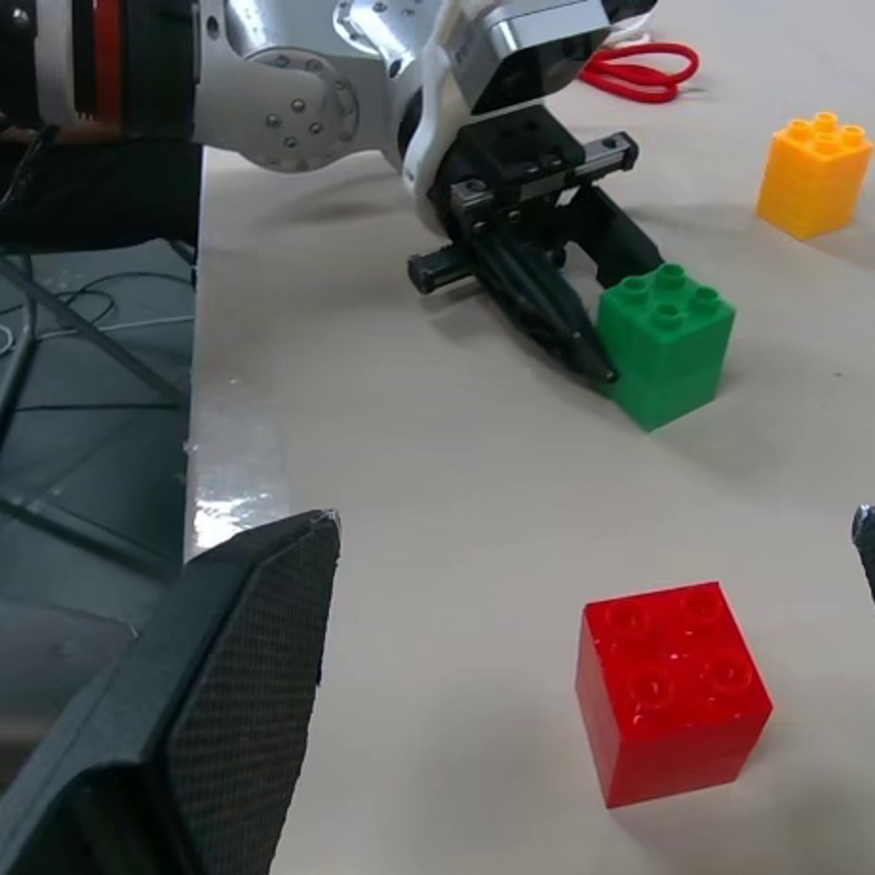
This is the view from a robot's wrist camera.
Turned a quarter turn clockwise, would the yellow cube located at <816, 156> sit above the red cube located at <674, 699> in the picture?
Answer:
no
For someone being photographed and looking back at this camera, is the green cube located at <664, 324> on their right or left?
Answer:
left
Is the green cube located at <664, 324> the wrong answer to 'which is more to the right in this image, the green cube located at <664, 324> or the yellow cube located at <816, 156>?'
Answer:
yes
If the yellow cube located at <816, 156> and the red cube located at <674, 699> swapped places, would the yellow cube located at <816, 156> look bigger to the camera afterward?
Answer:
yes
